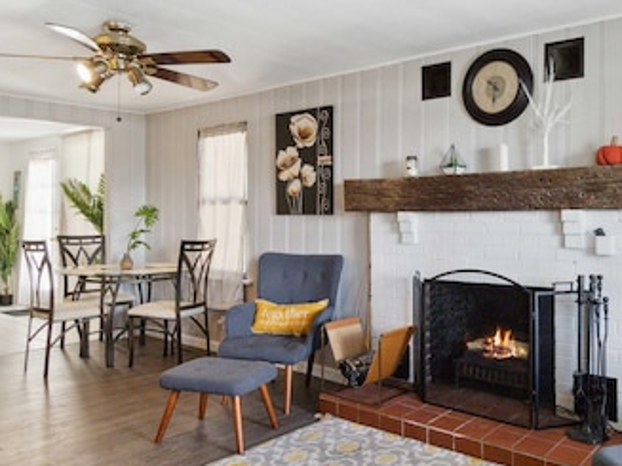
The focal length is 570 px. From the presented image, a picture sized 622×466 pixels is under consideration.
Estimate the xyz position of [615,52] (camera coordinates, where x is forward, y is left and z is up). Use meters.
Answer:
(3.02, -1.71, 1.02)

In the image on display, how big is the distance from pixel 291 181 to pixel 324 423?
2129 mm

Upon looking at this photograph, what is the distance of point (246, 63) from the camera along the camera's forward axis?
14.4 ft

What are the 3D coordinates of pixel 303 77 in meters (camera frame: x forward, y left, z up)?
(4.70, 0.03, 1.26)

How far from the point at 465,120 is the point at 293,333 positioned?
192cm

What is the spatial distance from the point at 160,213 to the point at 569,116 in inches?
174

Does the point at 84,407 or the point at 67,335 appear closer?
the point at 84,407

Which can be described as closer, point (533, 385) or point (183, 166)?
point (533, 385)

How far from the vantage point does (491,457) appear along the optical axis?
278 centimetres

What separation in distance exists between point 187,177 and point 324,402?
3.13 metres

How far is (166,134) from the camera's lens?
6.27 metres

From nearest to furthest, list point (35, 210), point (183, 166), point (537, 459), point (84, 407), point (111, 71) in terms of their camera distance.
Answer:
point (537, 459), point (111, 71), point (84, 407), point (183, 166), point (35, 210)

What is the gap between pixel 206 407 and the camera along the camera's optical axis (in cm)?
379

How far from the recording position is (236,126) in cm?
544

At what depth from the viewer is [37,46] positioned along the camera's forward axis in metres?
4.03

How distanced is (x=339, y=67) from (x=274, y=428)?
8.66ft

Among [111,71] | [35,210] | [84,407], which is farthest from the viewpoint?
[35,210]

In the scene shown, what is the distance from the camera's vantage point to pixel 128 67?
133 inches

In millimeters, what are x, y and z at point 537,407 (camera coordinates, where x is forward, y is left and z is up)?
(2918, -1230, -948)

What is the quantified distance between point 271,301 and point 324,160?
47.3 inches

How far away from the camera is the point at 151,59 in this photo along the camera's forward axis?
3.40 meters

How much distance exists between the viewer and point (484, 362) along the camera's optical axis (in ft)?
11.3
